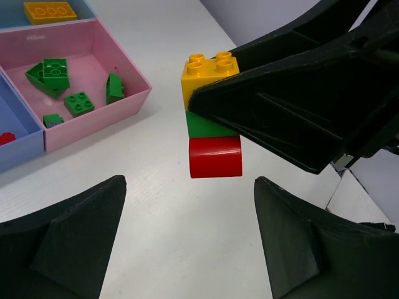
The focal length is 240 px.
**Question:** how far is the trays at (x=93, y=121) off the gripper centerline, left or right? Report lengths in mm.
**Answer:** 143 left

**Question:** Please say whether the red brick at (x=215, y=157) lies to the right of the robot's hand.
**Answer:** yes

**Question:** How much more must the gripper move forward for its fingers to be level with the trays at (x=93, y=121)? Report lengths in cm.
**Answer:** 17

